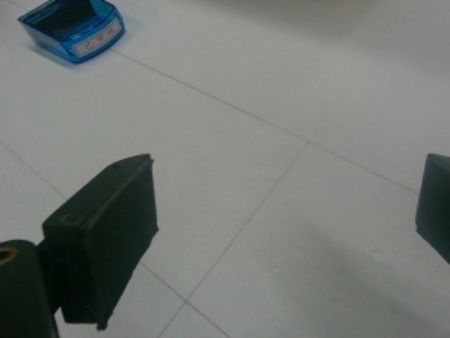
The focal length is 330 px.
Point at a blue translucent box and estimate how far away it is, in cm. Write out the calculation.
Pixel: (74, 24)
Edges: (41, 46), (112, 4)
Size in the image = sqrt((112 - 41)**2 + (46 - 4)**2) = 82 px
Physical size ~ 6.0 cm
Distance from the camera = focal length * physical size / size in the image = 330 * 6.0 / 82 = 24.1 cm
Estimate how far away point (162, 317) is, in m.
0.127
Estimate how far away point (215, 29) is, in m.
0.233
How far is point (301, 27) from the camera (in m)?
0.224
